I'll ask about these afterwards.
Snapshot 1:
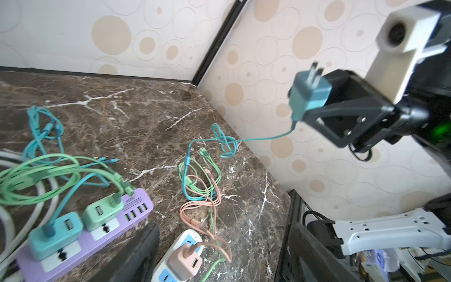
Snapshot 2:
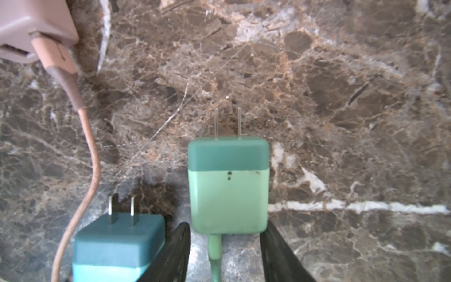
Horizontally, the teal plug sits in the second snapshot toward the left.
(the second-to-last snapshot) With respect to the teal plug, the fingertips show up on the left side of the frame.
